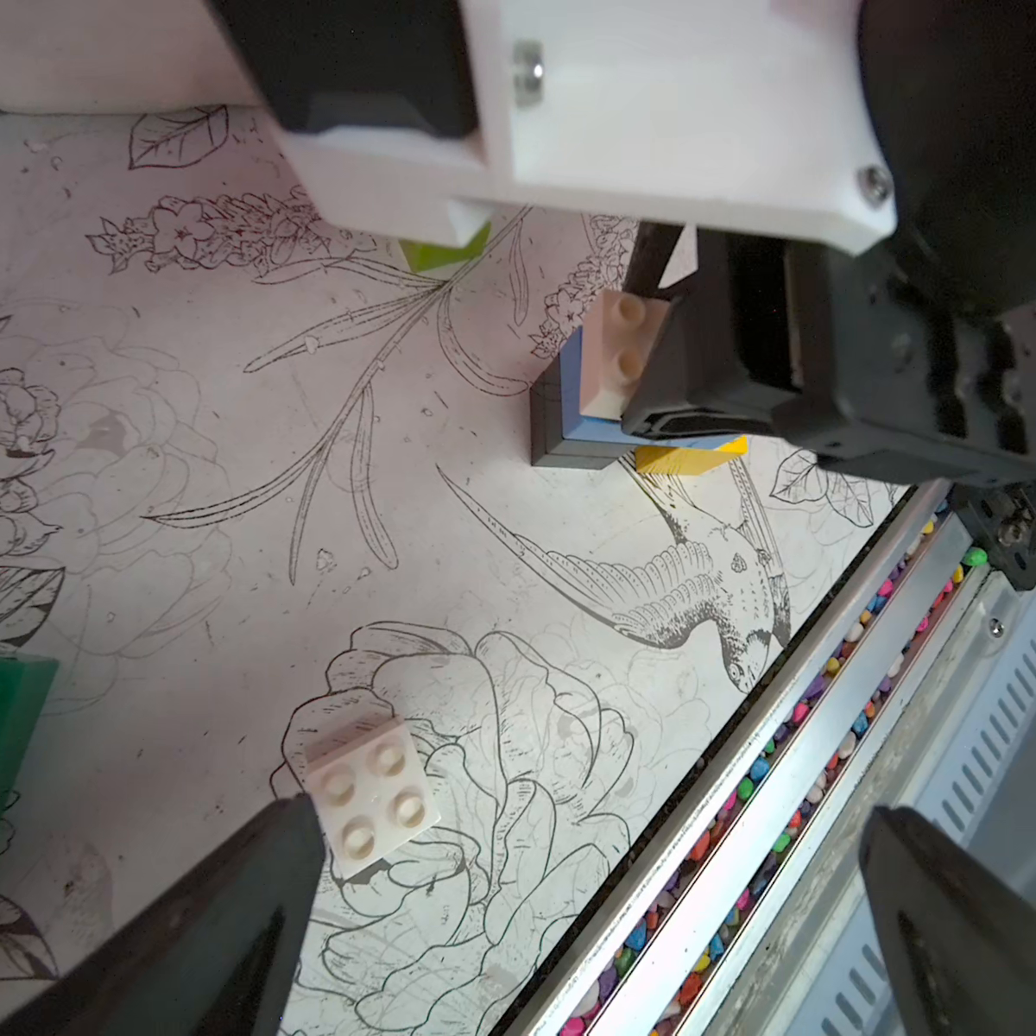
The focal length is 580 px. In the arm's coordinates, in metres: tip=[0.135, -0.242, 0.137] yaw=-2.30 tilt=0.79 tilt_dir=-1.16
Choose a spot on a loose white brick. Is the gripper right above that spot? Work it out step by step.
Loose white brick: at (374, 800)
Going straight down, the gripper lands at: (459, 738)
Error right in the picture ≈ -0.028 m
Error up in the picture ≈ -0.013 m
Picture right, in the arm's axes = (cos(yaw), sin(yaw)) = (cos(-2.30), sin(-2.30)) = (-0.666, -0.746)
Picture up, in the arm's axes = (-sin(yaw), cos(yaw)) = (0.746, -0.666)
Move = error right × picture right + error up × picture up = -0.028 × (-0.666, -0.746) + (-0.013) × (0.746, -0.666) = (0.009, 0.030) m
Target = tip + move = (0.135, -0.242) + (0.009, 0.030) = (0.144, -0.212) m
Distance to move = √(0.009² + 0.030²) = 0.031 m
Lined up (within 0.02 m)? 0.031 ≥ 0.02, so no
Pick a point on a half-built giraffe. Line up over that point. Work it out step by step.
Half-built giraffe: at (581, 420)
Going straight down, the gripper lands at: (459, 738)
Error right in the picture ≈ 0.022 m
Error up in the picture ≈ 0.095 m
Picture right, in the arm's axes = (cos(yaw), sin(yaw)) = (cos(-2.30), sin(-2.30)) = (-0.666, -0.746)
Picture up, in the arm's axes = (-sin(yaw), cos(yaw)) = (0.746, -0.666)
Move = error right × picture right + error up × picture up = 0.022 × (-0.666, -0.746) + 0.095 × (0.746, -0.666) = (0.056, -0.080) m
Target = tip + move = (0.135, -0.242) + (0.056, -0.080) = (0.191, -0.322) m
Distance to move = √(0.056² + (-0.080)²) = 0.098 m
Lined up before the move (within 0.02 m)? 0.098 ≥ 0.02, so no
